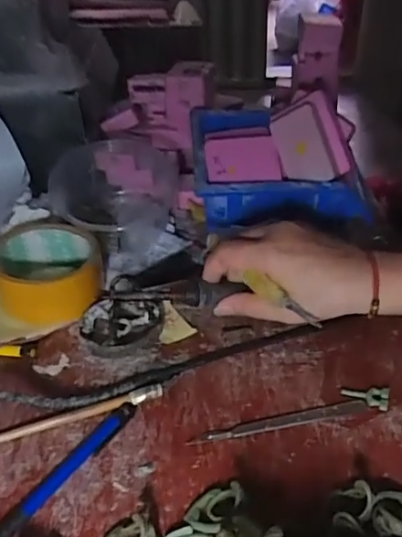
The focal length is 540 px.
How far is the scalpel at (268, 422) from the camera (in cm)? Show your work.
Edge pixels: (189, 441), (367, 405)
True span ≈ 13.0 cm
Span in pixels = sqrt((367 - 189)^2 + (441 - 405)^2) = 182 px
Depth = focal length * true span / span in pixels = 540 * 13.0 / 182 = 38.6 cm
